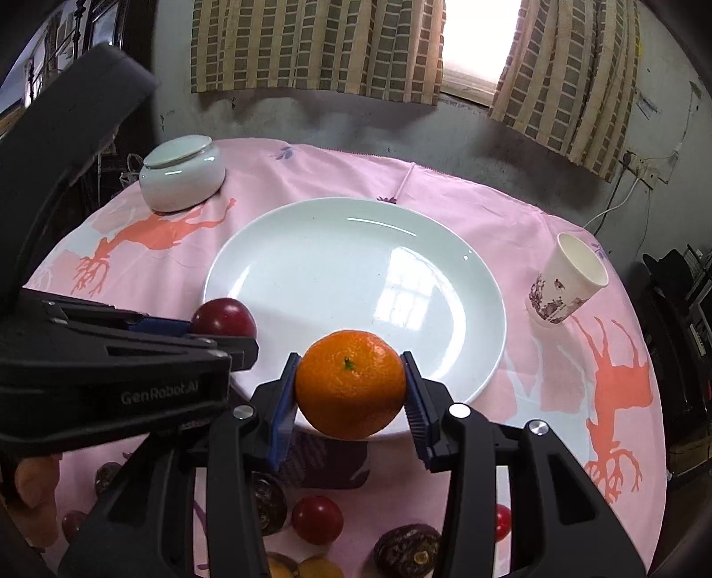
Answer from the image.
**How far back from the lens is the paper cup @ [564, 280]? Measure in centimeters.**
19.7 cm.

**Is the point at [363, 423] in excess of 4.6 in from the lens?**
No.

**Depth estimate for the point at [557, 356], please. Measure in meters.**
0.211 m.

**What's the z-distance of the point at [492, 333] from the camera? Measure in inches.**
7.9 in.

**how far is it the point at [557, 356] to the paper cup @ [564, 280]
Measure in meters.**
0.077 m.

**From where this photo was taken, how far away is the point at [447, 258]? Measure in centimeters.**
27.2 cm.

